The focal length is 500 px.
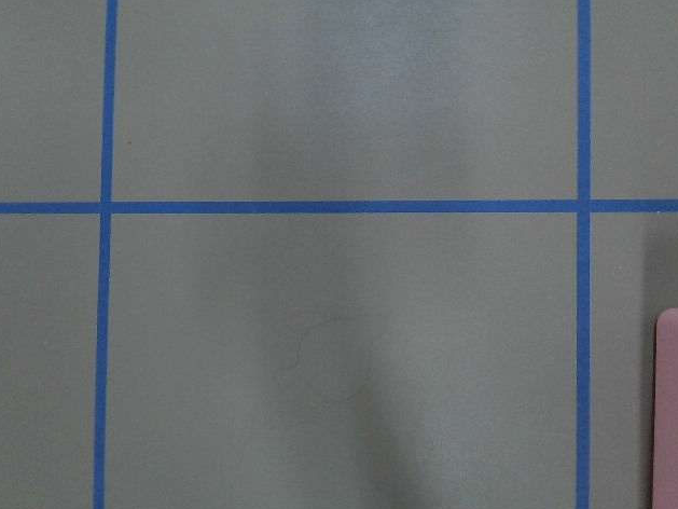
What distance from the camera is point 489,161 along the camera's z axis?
40.4cm

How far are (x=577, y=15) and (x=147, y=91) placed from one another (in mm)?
364

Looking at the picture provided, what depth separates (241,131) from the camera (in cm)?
42.5

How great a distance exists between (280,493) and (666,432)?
0.988ft

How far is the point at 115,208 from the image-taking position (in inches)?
17.13

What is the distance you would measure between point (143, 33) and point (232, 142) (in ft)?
0.41

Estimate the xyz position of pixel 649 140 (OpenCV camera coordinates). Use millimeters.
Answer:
(245, -90, 391)

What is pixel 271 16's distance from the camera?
425 mm

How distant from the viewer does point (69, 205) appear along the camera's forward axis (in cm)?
43.9

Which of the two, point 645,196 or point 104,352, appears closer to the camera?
point 645,196

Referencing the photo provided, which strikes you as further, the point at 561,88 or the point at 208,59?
the point at 208,59

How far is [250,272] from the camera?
422 millimetres

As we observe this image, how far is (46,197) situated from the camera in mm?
441

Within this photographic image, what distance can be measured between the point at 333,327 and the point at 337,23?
25.5 cm

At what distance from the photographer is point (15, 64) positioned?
0.45 metres

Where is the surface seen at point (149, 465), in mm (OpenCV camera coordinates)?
(-162, 180, 427)

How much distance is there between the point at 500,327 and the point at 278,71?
0.28 meters

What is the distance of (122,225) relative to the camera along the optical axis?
43.4 centimetres

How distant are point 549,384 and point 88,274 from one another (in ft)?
1.30

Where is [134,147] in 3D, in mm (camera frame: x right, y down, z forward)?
(-178, -93, 434)
